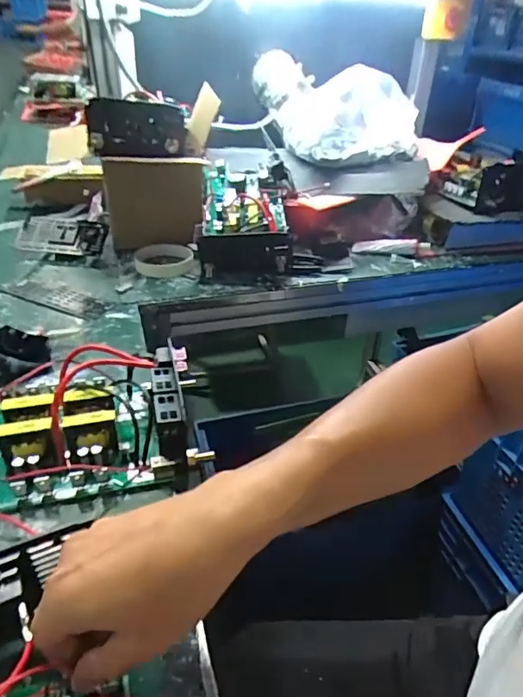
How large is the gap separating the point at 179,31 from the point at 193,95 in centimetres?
23.9

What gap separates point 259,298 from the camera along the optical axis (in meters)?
0.698

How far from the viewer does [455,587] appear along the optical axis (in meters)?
1.043

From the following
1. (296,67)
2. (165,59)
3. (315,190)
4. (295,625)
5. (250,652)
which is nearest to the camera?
(250,652)

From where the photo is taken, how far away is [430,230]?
2.783ft

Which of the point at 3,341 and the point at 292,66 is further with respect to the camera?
the point at 292,66

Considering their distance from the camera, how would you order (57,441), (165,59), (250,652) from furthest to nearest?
(165,59), (250,652), (57,441)

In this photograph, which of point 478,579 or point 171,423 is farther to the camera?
point 478,579

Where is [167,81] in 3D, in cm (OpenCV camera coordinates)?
(-19.9, -56.6, 107.8)

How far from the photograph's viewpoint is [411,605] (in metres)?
1.050

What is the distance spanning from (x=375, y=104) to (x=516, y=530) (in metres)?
0.801

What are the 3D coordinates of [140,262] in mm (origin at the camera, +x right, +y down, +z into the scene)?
(-174, -123, 720)

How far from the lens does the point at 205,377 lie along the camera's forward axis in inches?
64.65

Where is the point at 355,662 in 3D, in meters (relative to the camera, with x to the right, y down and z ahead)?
(0.085, 0.283, 0.433)

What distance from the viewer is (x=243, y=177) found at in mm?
847

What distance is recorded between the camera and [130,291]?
66.9 cm

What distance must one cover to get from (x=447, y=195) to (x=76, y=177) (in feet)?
2.151

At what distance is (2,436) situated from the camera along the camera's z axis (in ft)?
1.268

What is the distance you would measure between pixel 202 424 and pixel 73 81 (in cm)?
116.8

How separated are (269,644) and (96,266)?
0.551 m

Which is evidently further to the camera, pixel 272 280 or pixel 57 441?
pixel 272 280

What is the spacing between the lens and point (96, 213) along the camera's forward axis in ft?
2.882

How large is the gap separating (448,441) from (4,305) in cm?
55.2
